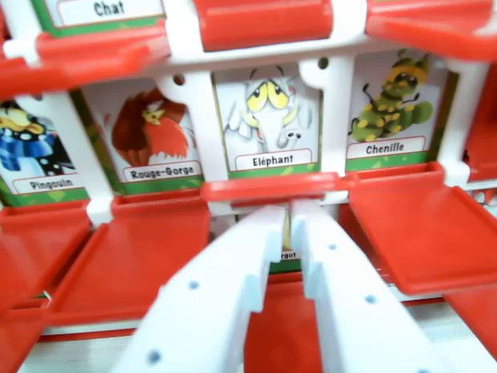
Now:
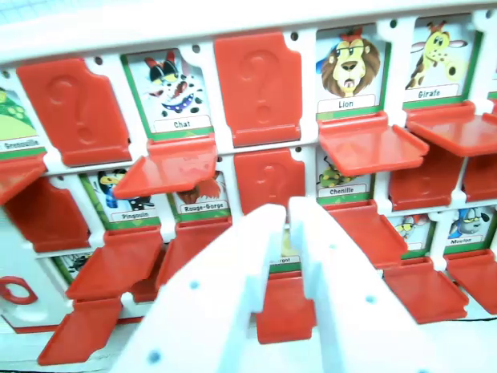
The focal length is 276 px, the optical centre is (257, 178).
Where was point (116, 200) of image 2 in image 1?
[17, 158]
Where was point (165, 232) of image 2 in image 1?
[95, 210]
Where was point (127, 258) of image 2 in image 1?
[22, 254]
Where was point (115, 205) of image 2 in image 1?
[17, 167]
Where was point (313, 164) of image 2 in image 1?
[346, 95]
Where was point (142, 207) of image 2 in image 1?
[60, 170]
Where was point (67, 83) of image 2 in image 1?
out of view
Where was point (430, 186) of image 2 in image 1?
out of view
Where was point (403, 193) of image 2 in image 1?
[491, 151]
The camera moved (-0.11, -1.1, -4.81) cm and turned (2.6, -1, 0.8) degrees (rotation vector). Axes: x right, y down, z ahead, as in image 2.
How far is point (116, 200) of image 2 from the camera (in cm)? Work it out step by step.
Same point in image 1: (17, 158)
Lens distortion: small
Without the rotation = (17, 158) rotated by (-2.6, 1, -0.8) degrees = (26, 174)
Shift in x = 26 - 116 = -90 px
Pixels from centre = 26 - 257 = -231 px
Depth = (focal length * move right - pixels from centre * move ahead) / shift = (276 * (-0.11) - (-231) * (-4.81)) / (-90) = (-30.36 - 1111.11) / (-90) = -1141.47 / (-90) = 12.7 cm
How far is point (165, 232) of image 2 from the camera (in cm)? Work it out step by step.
Same point in image 1: (95, 210)
Lens distortion: small
Without the rotation = (95, 210) rotated by (-2.6, 1, -0.8) degrees = (101, 225)
Shift in x = 101 - 165 = -64 px
Pixels from centre = 101 - 257 = -156 px
Depth = (focal length * move right - pixels from centre * move ahead) / shift = (276 * (-0.11) - (-156) * (-4.81)) / (-64) = (-30.36 - 750.36) / (-64) = -780.72 / (-64) = 12.2 cm
